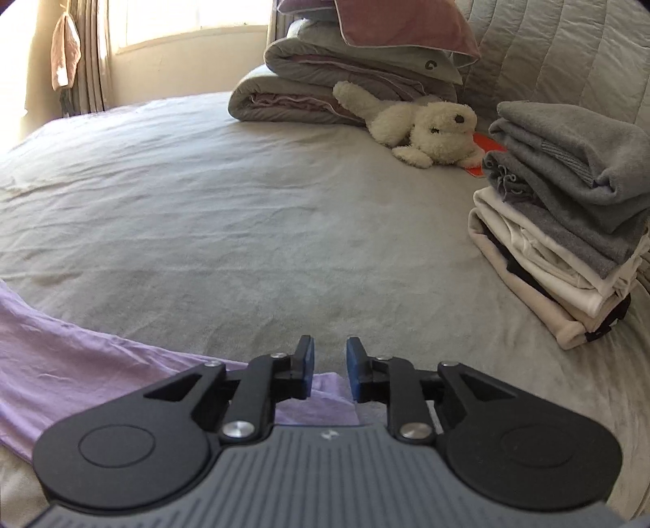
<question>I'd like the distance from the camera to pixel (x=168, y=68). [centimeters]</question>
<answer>184.4 cm.</answer>
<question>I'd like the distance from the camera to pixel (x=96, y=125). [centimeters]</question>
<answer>87.4 cm.</answer>
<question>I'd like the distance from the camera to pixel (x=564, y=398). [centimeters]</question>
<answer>15.9 cm.</answer>
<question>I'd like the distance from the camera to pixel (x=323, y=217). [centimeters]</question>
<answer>33.4 cm.</answer>
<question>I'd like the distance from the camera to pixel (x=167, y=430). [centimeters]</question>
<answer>5.0 cm.</answer>
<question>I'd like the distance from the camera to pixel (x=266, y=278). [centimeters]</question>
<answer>24.9 cm.</answer>
